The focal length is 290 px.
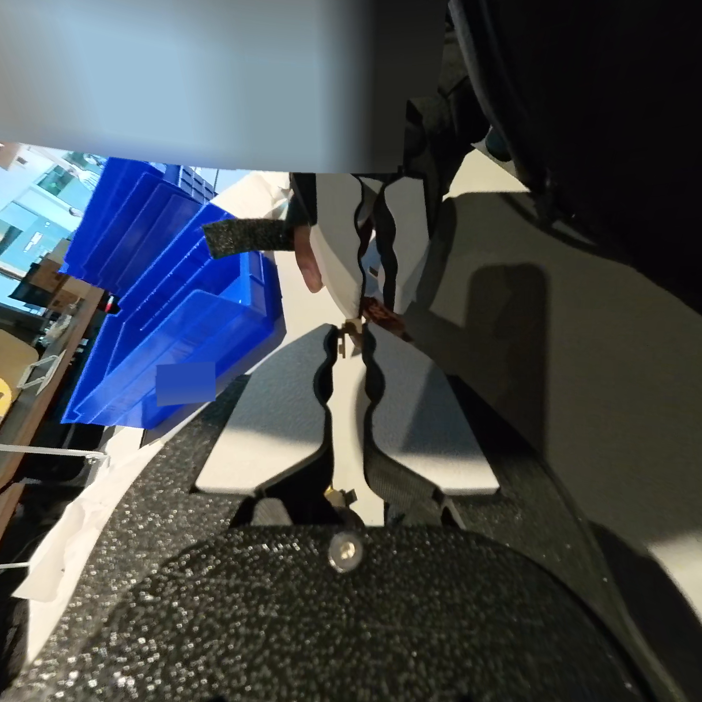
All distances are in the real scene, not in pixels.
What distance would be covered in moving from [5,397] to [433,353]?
2.007 feet

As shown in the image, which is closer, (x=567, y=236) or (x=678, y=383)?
(x=678, y=383)

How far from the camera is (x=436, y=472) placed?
2.57 inches

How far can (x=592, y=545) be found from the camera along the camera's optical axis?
5.4cm

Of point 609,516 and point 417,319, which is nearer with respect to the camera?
point 609,516

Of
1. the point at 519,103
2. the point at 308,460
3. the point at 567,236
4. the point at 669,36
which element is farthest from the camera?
the point at 567,236

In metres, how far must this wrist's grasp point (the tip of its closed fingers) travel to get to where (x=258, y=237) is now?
0.099

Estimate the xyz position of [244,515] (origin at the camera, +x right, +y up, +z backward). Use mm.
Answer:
(-22, -34, -60)

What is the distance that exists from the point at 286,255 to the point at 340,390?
0.259m

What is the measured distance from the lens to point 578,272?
0.184 metres

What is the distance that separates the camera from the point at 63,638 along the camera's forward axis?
4.3 centimetres

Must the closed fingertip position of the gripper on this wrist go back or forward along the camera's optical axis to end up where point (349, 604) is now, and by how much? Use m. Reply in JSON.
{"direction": "back", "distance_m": 0.100}

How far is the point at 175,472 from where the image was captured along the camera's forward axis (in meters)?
0.065

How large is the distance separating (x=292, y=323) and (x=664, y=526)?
1.043 feet

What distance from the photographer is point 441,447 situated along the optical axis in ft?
0.235

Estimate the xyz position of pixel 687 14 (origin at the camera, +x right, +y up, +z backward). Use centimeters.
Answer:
(11.0, 11.0, -9.6)

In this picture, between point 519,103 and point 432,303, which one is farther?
point 432,303

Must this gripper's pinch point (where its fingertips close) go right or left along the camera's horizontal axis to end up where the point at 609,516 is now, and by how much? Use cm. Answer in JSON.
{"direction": "right", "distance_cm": 11.7}

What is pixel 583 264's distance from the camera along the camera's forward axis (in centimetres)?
18.4

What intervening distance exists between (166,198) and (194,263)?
212mm

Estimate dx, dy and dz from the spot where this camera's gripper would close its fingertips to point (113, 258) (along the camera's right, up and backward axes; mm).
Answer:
(-487, 180, -462)

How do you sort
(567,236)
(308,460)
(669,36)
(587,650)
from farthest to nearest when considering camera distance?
(567,236), (669,36), (308,460), (587,650)

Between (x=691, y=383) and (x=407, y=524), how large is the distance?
0.166m

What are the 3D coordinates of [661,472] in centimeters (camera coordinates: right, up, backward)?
(13.6, -5.3, -12.9)

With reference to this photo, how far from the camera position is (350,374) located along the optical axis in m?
0.260

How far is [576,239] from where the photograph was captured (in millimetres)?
195

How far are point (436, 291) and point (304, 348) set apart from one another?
16.9 cm
